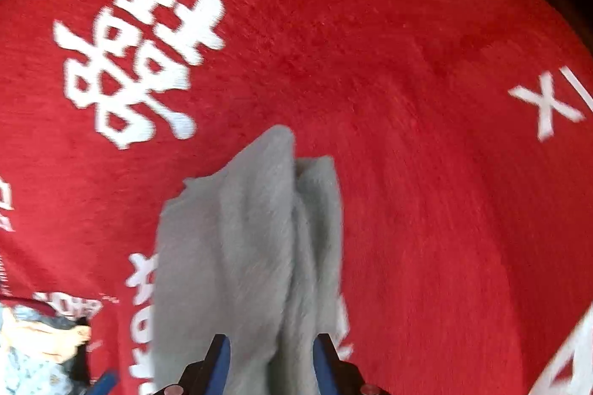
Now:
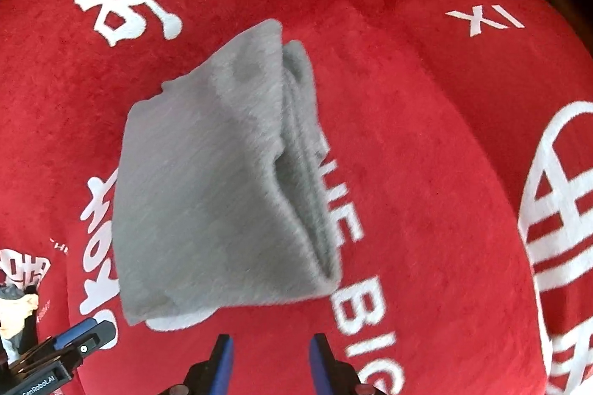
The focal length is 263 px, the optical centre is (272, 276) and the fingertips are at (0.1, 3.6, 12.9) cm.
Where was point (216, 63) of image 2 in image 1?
[227, 194]
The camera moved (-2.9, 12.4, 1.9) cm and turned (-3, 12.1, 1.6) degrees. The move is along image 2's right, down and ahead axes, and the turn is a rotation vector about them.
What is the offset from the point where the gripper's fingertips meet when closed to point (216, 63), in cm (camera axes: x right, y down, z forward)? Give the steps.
Match in image 1: (227, 194)
Lens distortion: too large to triangulate
Estimated depth ≈ 16.9 cm
Right of the camera ≈ -4.9 cm
Down from the camera ≈ -18.6 cm
From the fingertips = (right, down, depth) - fingertips = (-4.9, -18.6, 16.9) - (0.1, 3.6, 12.9) = (-5.0, -22.2, 4.0) cm
Between the fingers? no
